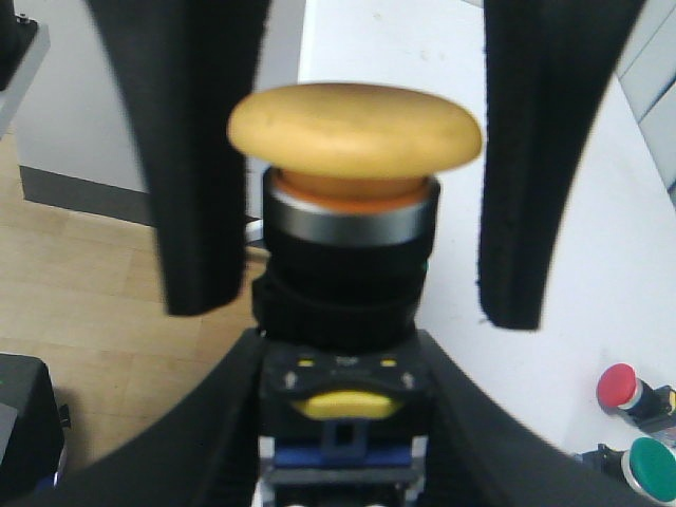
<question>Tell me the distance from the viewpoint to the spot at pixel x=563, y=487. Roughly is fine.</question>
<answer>It's roughly 0.06 metres from the lens.</answer>
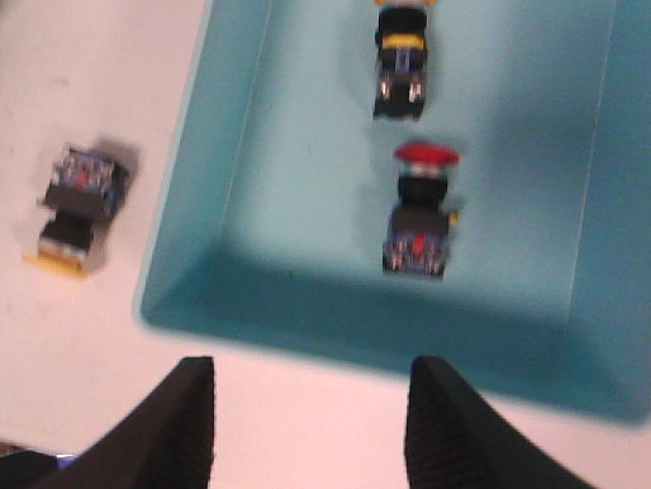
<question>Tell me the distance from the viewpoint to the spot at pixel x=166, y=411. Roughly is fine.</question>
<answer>It's roughly 0.09 metres from the lens.</answer>
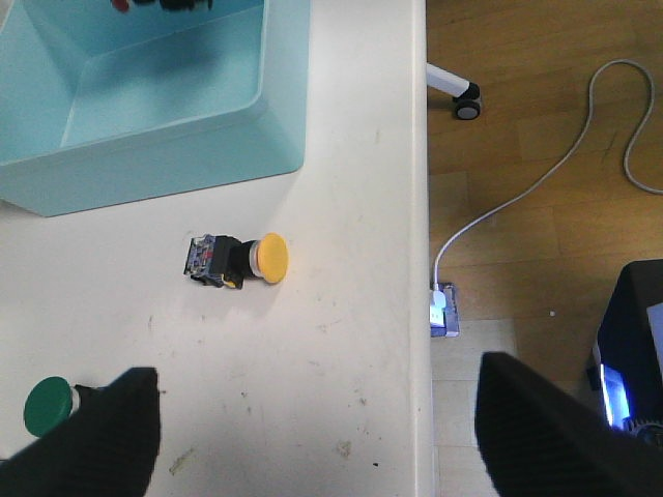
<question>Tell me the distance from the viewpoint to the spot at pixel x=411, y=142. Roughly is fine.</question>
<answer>It's roughly 0.42 metres from the lens.</answer>
